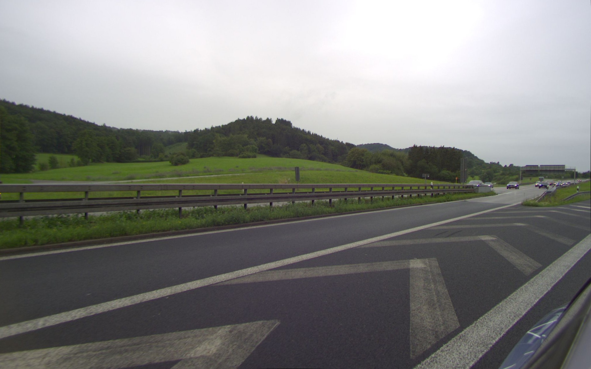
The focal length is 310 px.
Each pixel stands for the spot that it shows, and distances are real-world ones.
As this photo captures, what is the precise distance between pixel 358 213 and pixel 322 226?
4.32m

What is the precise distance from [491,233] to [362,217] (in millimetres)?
4502

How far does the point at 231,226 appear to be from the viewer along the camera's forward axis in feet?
32.5

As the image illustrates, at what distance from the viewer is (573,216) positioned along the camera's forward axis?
13138 millimetres

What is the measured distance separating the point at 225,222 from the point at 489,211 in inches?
514

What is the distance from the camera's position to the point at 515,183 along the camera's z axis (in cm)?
6639

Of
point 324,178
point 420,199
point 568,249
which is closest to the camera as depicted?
point 568,249

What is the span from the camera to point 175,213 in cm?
1084

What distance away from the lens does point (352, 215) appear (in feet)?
42.8

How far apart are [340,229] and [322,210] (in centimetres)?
417

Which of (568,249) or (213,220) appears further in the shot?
(213,220)

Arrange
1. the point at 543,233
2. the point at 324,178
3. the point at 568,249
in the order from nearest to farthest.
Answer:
the point at 568,249
the point at 543,233
the point at 324,178

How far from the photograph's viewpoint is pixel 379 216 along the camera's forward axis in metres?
12.3

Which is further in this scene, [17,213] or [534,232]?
[534,232]

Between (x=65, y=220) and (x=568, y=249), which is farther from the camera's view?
(x=65, y=220)

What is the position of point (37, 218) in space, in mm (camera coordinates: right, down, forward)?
(-6137, 873, 7375)

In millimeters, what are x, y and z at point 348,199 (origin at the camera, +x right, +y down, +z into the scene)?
(3053, 930, 16360)

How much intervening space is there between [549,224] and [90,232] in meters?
14.5

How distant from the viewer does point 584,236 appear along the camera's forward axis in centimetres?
834

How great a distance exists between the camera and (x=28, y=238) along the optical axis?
6775 millimetres

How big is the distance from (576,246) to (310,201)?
10669mm

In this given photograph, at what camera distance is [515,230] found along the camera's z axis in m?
9.39

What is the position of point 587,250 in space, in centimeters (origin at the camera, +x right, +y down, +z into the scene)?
(650, 147, 672)
